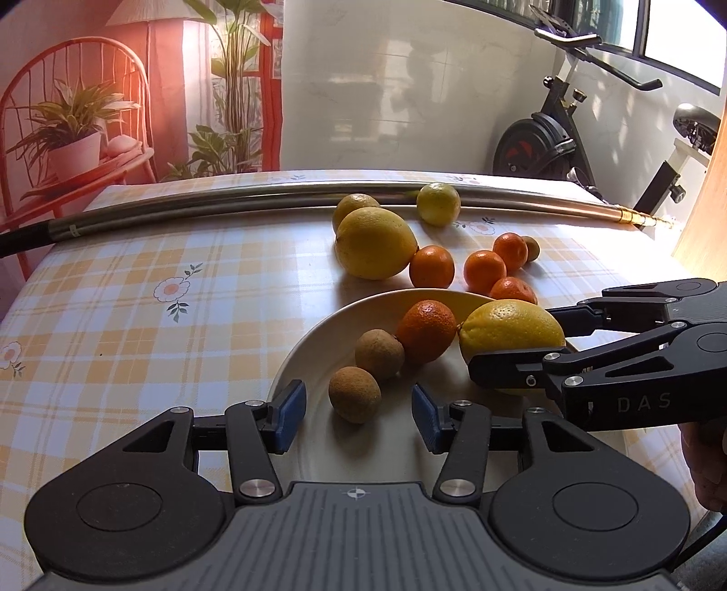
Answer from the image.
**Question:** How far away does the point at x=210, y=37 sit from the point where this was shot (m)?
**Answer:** About 0.64m from the camera.

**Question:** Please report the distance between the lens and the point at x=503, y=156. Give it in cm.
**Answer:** Estimated at 132cm.

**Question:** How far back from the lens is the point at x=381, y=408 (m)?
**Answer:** 0.18m from the camera.

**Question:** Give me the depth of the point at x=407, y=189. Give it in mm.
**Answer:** 364mm from the camera.

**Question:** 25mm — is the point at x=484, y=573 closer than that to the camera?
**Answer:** no

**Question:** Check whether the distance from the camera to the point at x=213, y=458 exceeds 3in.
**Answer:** yes

